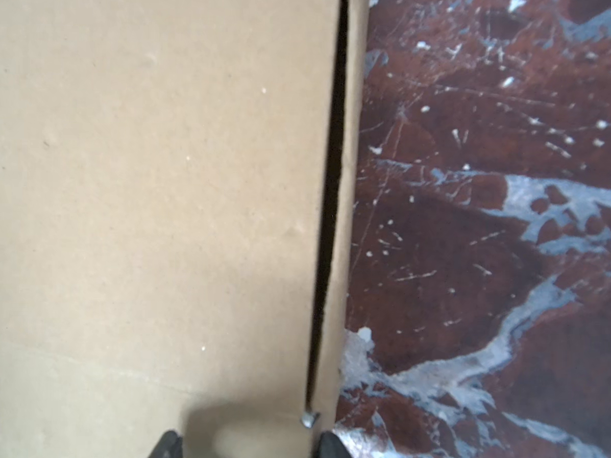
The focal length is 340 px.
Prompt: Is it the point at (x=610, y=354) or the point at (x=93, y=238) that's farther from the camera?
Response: The point at (x=610, y=354)

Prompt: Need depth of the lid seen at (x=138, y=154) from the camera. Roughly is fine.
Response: 10 centimetres

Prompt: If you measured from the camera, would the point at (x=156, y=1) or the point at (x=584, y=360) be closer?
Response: The point at (x=156, y=1)

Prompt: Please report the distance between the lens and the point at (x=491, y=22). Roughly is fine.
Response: 14 centimetres

